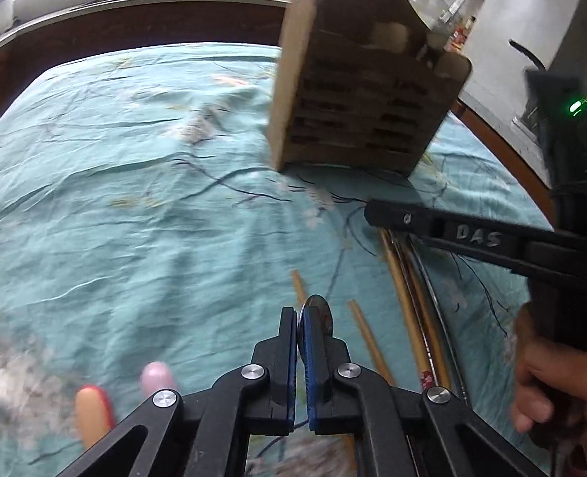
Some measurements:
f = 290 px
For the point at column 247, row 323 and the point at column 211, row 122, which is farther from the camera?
The point at column 211, row 122
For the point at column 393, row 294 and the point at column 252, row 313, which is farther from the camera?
The point at column 393, row 294
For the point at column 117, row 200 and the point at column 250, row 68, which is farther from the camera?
The point at column 250, row 68
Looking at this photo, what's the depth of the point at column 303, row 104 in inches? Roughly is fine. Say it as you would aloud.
Eight inches
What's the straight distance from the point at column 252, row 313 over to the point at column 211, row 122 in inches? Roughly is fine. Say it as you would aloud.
Eight inches
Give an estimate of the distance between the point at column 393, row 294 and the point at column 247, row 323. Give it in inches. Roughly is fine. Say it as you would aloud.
Four inches
